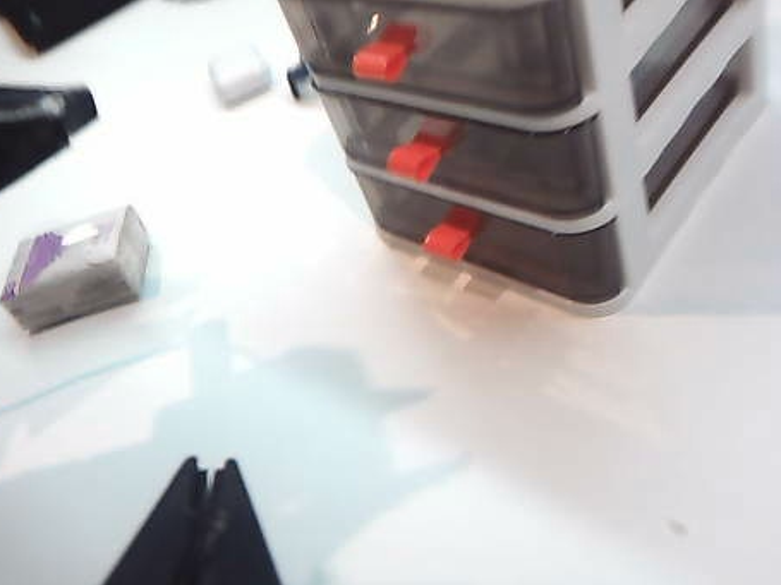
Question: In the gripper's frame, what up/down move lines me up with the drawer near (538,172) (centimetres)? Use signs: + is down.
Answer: 6.3

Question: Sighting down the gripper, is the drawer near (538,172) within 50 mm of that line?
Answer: no

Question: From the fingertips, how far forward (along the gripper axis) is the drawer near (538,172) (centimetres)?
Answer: 18.6

